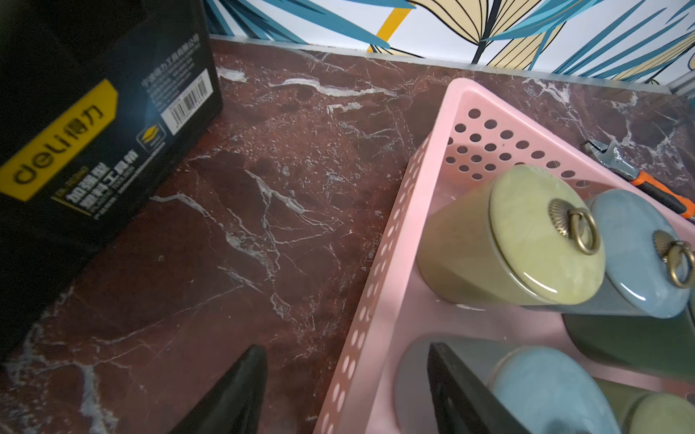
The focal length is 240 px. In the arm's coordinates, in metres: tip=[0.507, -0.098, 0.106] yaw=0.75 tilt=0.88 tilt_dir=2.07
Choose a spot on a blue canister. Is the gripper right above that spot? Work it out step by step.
Blue canister: pixel (545, 391)
Where the gripper would land: (312, 338)
Gap right in the image ≈ 0.088 m
Gap up in the image ≈ -0.017 m
Image right, in the arm's axes = (cos(yaw), sin(yaw)) = (cos(0.75), sin(0.75)) = (0.732, 0.682)
Image up, in the arm's axes = (-sin(yaw), cos(yaw)) = (-0.682, 0.732)
Move = gap right × image right + gap up × image up = 0.088 × (0.732, 0.682) + (-0.017) × (-0.682, 0.732) = (0.076, 0.048) m
Target = tip + move = (0.507, -0.098) + (0.076, 0.048) = (0.583, -0.050) m
Length of the move = √(0.076² + 0.048²) = 0.090 m
Lined up (within 0.02 m)? 0.090 ≥ 0.02, so no
